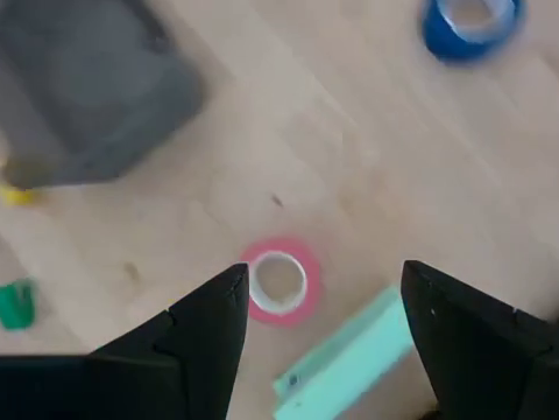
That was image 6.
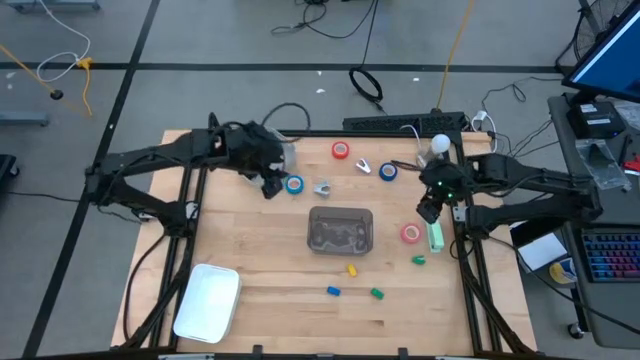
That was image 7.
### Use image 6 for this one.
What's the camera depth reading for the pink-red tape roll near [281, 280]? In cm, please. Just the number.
28.9

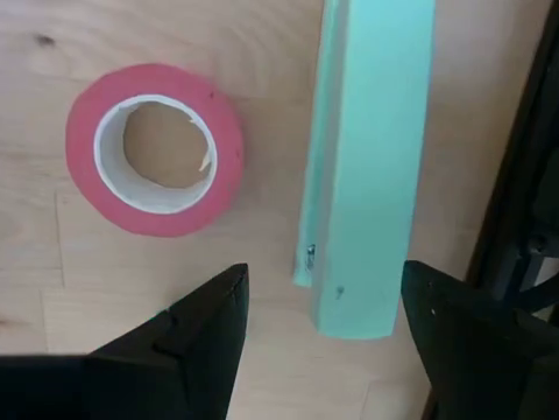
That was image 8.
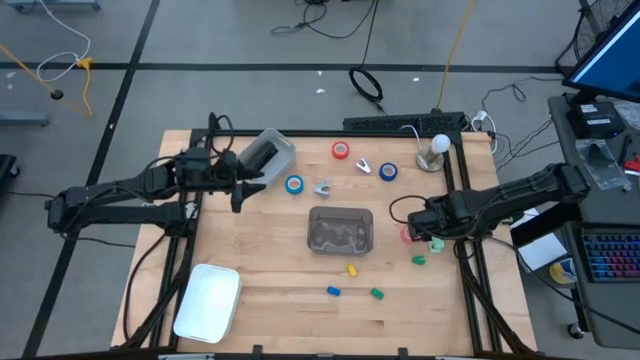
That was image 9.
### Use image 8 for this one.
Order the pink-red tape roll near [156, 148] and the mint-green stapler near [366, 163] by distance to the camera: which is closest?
mint-green stapler

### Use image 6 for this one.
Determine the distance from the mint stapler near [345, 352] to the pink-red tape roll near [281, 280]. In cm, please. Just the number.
7.2

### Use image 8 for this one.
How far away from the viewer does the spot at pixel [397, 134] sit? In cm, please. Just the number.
11.8

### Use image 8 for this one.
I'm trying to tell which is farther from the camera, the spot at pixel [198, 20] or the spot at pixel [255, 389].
spot at pixel [255, 389]

